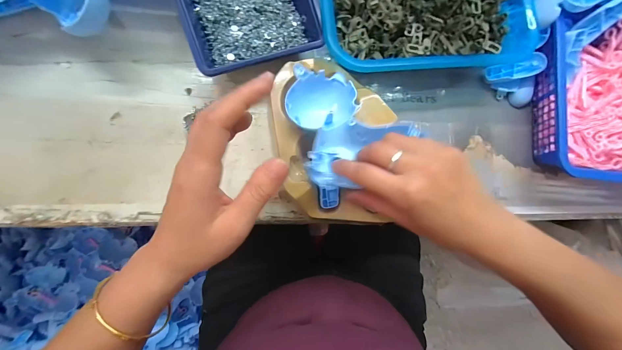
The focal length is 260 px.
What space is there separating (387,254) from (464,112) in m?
0.26

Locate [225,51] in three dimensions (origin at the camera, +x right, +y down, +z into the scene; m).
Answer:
(-0.100, -0.145, 0.309)

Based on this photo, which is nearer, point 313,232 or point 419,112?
point 419,112

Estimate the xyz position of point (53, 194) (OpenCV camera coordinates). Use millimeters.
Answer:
(-284, 22, 289)

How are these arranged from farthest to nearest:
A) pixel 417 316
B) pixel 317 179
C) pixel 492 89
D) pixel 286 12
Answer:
pixel 417 316 > pixel 492 89 > pixel 286 12 > pixel 317 179

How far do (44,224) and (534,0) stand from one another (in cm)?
62.0

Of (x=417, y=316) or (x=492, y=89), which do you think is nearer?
(x=492, y=89)

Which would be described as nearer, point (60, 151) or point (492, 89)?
point (60, 151)

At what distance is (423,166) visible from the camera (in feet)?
0.66

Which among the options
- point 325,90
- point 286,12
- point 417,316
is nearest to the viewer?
point 325,90

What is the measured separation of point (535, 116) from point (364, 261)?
1.116 ft

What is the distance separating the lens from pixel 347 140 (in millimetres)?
278

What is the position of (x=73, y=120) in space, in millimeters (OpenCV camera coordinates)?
(-270, -62, 298)

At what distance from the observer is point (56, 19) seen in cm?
26.7

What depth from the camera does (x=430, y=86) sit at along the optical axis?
355mm

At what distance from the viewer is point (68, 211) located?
0.29 m

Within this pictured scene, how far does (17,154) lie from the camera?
0.948 feet

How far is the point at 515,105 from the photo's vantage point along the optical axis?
366 mm

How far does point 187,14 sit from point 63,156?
0.698 ft

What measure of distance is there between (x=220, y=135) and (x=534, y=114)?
1.380ft

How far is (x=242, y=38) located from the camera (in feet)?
1.03

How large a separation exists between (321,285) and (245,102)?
0.29m

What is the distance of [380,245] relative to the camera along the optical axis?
1.557 feet
